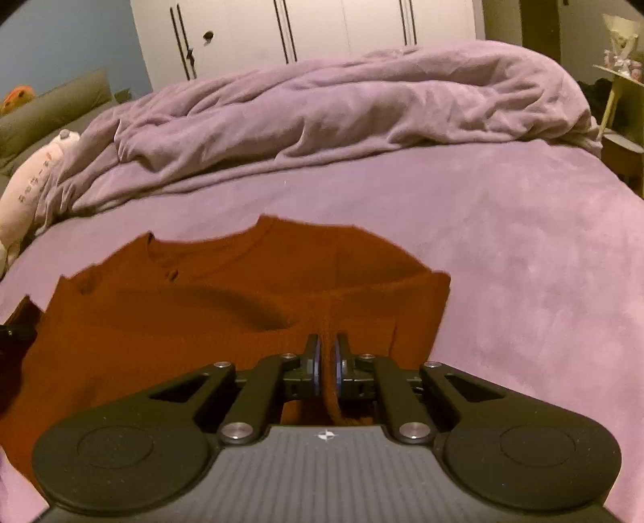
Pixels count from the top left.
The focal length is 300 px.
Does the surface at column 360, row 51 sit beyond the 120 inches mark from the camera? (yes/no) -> No
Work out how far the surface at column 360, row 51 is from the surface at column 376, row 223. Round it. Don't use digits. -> Seventy-one inches
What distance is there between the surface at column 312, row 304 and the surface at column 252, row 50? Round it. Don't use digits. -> Eighty-two inches
